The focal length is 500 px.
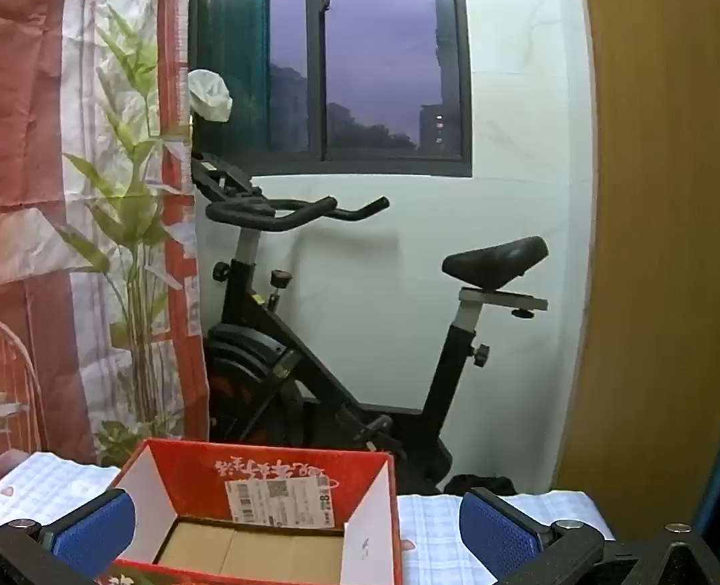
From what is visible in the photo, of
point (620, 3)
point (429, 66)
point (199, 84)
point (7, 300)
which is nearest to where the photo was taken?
point (620, 3)

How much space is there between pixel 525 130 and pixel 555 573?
137.7cm

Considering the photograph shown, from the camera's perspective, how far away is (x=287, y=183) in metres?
1.533

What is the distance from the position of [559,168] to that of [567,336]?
451 mm

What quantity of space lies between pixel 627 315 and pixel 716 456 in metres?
0.309

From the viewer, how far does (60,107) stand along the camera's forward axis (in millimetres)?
762

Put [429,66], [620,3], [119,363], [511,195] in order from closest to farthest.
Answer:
[620,3] < [119,363] < [511,195] < [429,66]

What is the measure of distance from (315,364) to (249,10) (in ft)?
4.485

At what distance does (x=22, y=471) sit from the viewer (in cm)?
65.7

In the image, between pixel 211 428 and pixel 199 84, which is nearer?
pixel 211 428

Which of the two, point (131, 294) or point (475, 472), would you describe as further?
point (475, 472)

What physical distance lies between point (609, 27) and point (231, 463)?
846mm

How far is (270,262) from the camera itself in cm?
157.0

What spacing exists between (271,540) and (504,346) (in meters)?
0.989

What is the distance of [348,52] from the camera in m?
1.524

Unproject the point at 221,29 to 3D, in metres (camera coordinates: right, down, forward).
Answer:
(-0.496, -1.048, 1.717)

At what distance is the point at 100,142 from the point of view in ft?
2.853

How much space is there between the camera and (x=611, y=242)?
2.321 feet

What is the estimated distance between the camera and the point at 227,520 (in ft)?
1.901

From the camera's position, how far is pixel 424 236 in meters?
1.418

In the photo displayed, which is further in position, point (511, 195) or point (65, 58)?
point (511, 195)

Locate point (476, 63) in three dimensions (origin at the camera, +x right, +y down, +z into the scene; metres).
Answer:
(0.339, -0.654, 1.295)

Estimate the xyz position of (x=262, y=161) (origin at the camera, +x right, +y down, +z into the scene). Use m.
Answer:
(-0.319, -0.453, 1.657)
